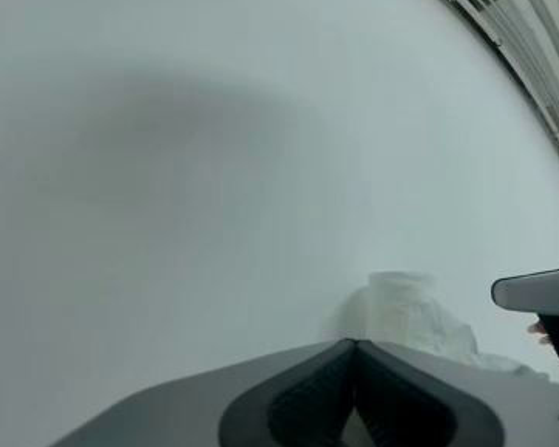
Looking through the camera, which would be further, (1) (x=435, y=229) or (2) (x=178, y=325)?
(1) (x=435, y=229)

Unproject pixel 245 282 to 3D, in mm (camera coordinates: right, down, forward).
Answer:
(-25, 42, 172)

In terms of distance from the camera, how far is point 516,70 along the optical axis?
0.754 m

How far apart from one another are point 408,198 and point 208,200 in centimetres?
21.5

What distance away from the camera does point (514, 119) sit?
0.599 meters

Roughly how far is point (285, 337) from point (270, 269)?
0.174ft

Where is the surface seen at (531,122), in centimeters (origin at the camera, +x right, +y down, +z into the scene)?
(139.6, -62.1, 77.9)

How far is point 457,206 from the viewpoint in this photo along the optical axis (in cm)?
28.3

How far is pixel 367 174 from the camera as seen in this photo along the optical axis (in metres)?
0.234

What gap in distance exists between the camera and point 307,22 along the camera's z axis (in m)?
0.269

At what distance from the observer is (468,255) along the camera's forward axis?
268 millimetres

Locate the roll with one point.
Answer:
(406, 307)

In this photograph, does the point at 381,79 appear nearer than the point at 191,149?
No

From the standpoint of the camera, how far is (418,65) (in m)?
0.354

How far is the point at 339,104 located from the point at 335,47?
0.110 metres

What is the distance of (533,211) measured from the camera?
0.452 metres

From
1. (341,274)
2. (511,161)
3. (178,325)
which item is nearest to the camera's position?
(178,325)

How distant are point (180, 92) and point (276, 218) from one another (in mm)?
138
